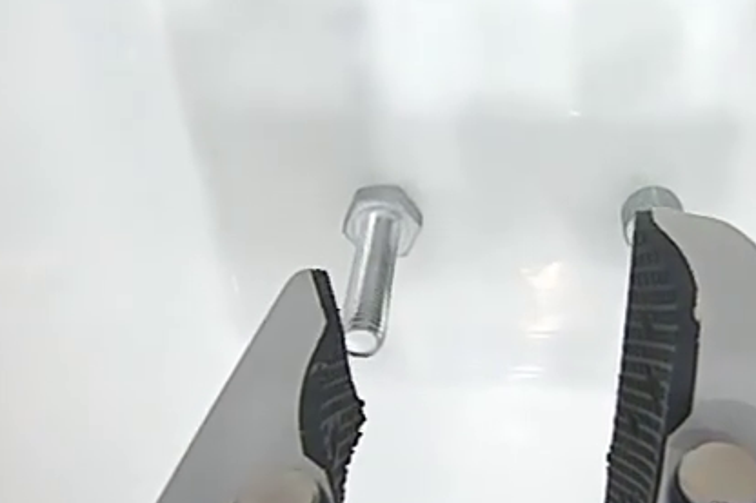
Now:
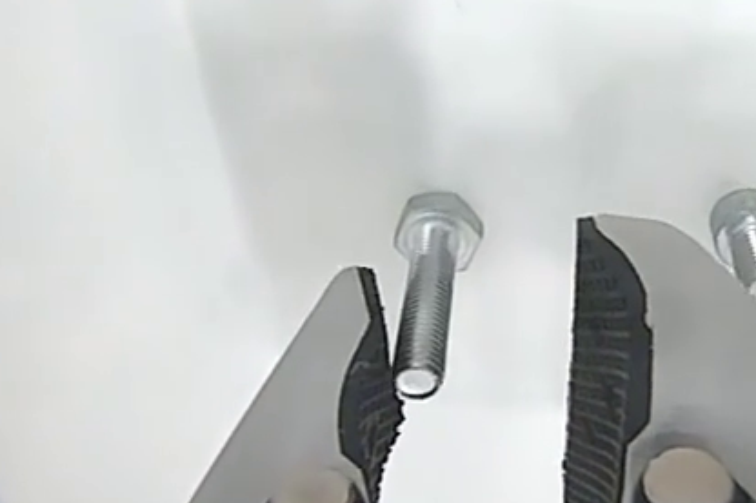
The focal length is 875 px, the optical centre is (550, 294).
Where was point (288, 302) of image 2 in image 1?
[246, 296]
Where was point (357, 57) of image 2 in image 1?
[312, 65]
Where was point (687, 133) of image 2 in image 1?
[600, 137]
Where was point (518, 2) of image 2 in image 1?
[453, 21]
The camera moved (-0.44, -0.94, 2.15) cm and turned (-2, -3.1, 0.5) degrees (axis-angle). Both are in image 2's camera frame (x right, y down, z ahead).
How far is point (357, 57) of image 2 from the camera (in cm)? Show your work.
In image 1: (312, 65)
Lens distortion: small
With the camera's turn undone = (312, 65) rotated by (2, 3.1, -0.5) degrees = (358, 37)
Disparity in y = 37 - 57 = -20 px
Pixels from centre = 37 - 294 = -257 px
Depth = (focal length · move down - pixels from centre · move ahead) / disparity = (875 · (-0.94) - (-257) · 2.15) / (-20) = (-822.5 - (-552.55)) / (-20) = -269.95 / (-20) = 13.5 cm
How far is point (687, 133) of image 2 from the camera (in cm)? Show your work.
In image 1: (600, 137)
Lens distortion: small
With the camera's turn undone = (600, 137) rotated by (2, 3.1, -0.5) degrees = (647, 104)
Disparity in x = 647 - 687 = -40 px
Pixels from centre = 647 - 550 = 97 px
Depth = (focal length · move right - pixels from centre · move ahead) / disparity = (875 · (-0.44) - 97 · 2.15) / (-40) = (-385 - 208.55) / (-40) = -593.55 / (-40) = 14.8 cm
